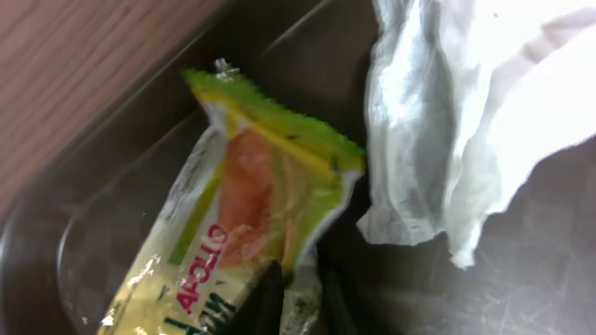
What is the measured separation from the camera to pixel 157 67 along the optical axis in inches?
4.33

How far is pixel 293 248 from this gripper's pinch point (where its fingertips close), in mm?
12

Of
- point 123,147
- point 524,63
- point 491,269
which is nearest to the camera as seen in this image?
point 524,63

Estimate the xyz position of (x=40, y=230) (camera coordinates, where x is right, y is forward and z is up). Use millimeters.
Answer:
(-103, 119, -25)

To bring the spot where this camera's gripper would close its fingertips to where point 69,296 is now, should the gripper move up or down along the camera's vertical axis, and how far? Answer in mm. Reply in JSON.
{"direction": "down", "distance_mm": 18}

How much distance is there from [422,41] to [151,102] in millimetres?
92

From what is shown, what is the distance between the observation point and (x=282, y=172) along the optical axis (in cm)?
8.7

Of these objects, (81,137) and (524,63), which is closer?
(524,63)

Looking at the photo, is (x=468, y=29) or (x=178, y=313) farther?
(x=178, y=313)

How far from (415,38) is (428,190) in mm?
41

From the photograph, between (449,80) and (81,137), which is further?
(81,137)

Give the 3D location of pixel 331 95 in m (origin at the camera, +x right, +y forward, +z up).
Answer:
(0.010, 0.095, 0.023)

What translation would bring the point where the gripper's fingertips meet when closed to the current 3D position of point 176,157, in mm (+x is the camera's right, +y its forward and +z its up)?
(-44, 13, 37)

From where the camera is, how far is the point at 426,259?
0.302ft

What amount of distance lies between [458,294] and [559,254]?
0.030m

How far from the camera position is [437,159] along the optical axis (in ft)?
0.271

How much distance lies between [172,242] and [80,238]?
0.051 metres

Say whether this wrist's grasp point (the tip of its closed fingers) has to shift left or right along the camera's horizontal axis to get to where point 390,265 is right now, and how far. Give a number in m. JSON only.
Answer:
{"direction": "right", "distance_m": 0.029}

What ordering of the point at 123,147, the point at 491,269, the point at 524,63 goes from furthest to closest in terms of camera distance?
the point at 123,147, the point at 491,269, the point at 524,63

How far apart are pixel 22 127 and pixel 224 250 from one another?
0.353 feet

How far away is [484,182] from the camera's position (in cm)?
7.9

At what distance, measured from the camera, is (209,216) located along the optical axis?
3.66 inches

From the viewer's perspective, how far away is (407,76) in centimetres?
8.0

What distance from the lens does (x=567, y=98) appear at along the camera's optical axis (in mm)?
69

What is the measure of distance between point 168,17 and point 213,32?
0.073 feet

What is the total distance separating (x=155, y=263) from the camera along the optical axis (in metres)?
0.097

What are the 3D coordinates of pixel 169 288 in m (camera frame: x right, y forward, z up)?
(-0.042, 0.096, -0.038)
